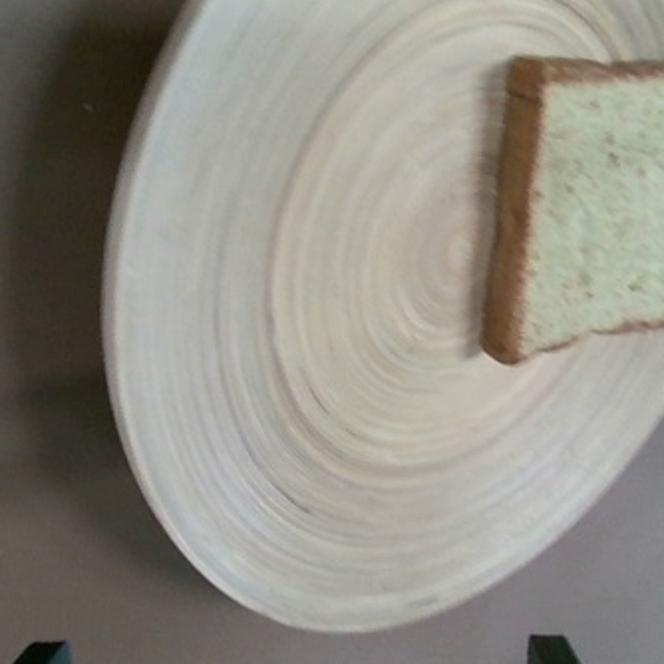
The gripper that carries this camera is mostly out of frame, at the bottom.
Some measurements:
Depth reading at the bread?
Answer: Maybe 29.6 cm.
How far are you from the plate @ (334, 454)? Measure from the fingertips.
Answer: Close to 12.7 cm.
Is the bread on the left or right of the gripper as seen in the photo?
Answer: My answer: right.
